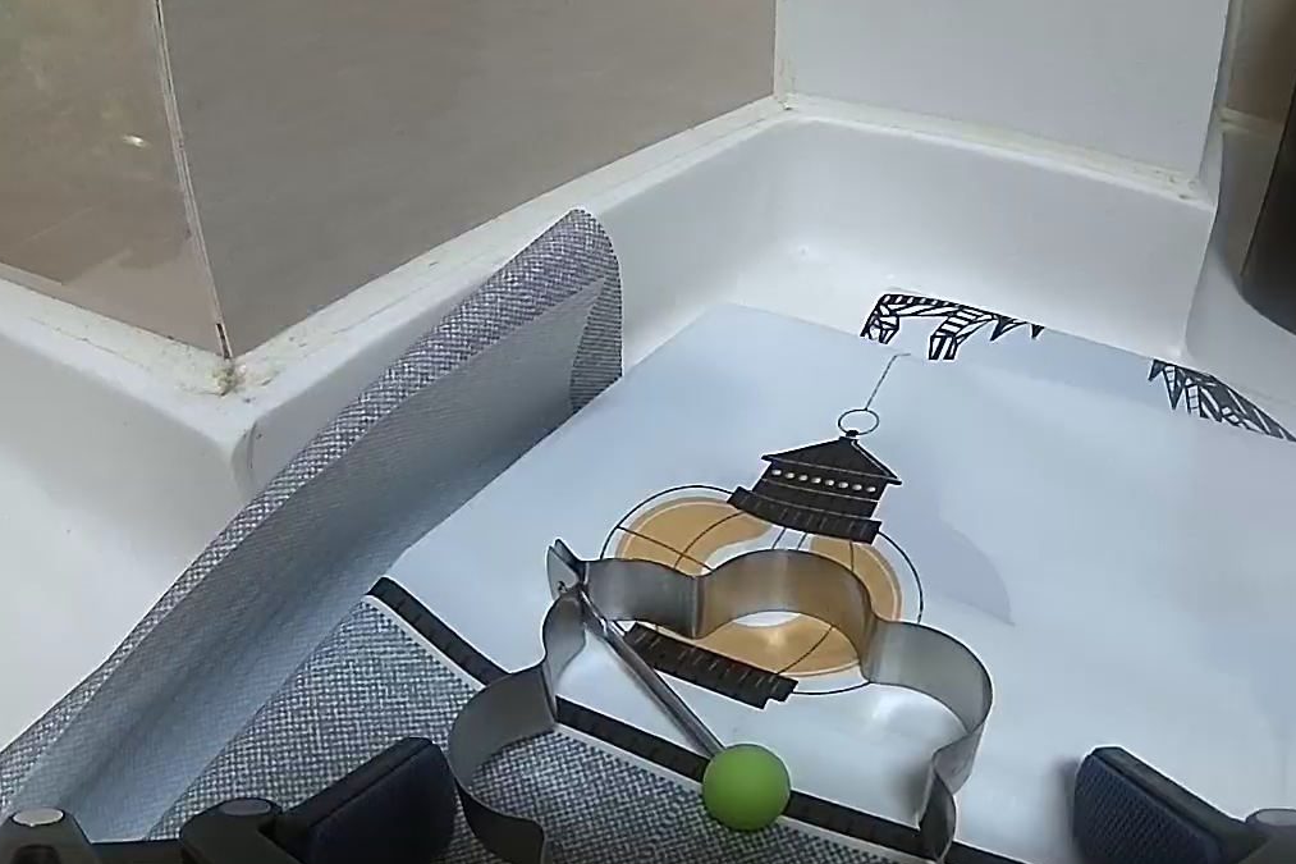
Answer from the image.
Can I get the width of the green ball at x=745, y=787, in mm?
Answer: 14 mm
